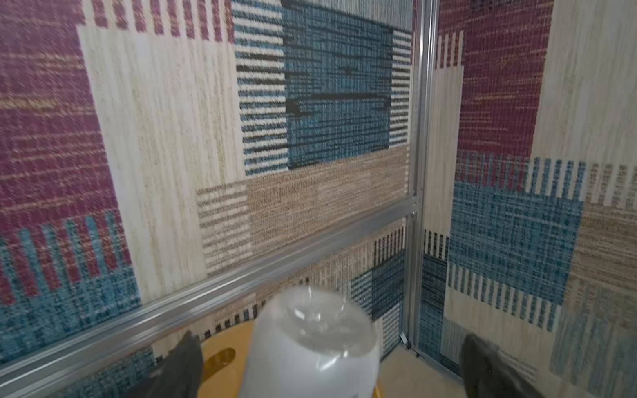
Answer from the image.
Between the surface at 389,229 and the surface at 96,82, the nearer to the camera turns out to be the surface at 96,82.
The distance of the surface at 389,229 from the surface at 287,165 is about thirty-three centimetres.
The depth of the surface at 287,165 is forty-one centimetres.
